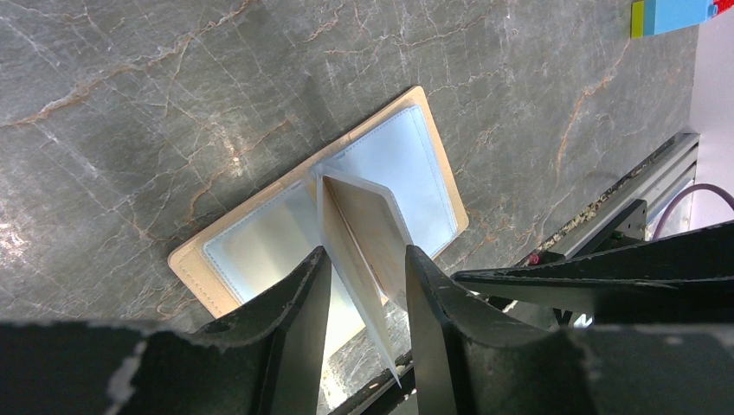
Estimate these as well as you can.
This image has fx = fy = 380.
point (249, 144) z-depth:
6.6 inches.
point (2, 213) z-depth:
4.9 inches.
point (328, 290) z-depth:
5.1 inches.
